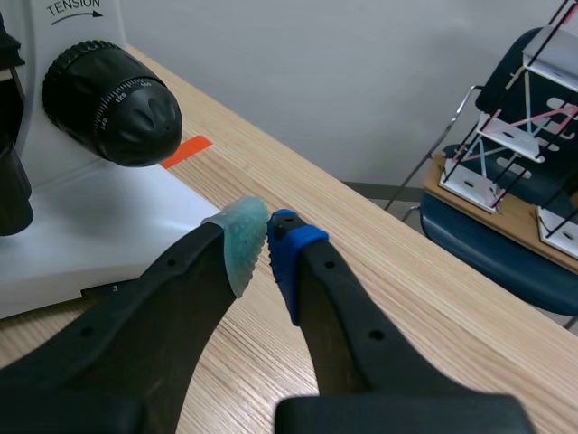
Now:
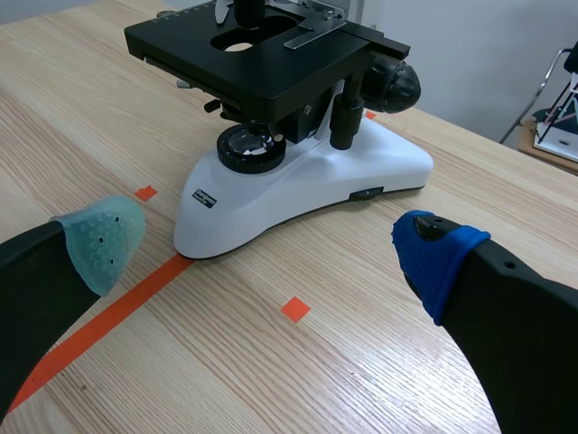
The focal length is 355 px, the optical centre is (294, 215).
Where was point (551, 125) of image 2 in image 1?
[458, 163]
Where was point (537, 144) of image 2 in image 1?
[443, 183]
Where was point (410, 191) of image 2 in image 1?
hidden
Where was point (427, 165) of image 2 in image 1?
hidden
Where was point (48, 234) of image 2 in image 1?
on the gripper
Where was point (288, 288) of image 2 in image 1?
out of view
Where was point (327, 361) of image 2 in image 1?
out of view
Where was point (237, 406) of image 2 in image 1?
out of view
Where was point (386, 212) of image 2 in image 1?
hidden
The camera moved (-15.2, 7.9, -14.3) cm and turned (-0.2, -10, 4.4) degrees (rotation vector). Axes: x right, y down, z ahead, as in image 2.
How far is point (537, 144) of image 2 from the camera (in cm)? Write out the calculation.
Same point in image 1: (443, 183)
Lens distortion: small
With the camera's turn undone = (443, 183) rotated by (0.2, 10, -4.4) degrees = (519, 164)
Parallax in y = 164 − 144 = 20 px
Pixels from centre = 164 − 215 = -51 px
Depth = (focal length × move down − pixels from centre × move ahead) ÷ parallax = (355 × 7.9 − (-51) × (-14.3)) ÷ 20 = (2804.5 − 729.3) ÷ 20 = 2075.2 ÷ 20 = 103.8 cm
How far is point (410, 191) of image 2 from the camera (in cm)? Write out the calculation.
Same point in image 1: hidden, so can't triangulate
Depth by eye ≈ 42.9 cm
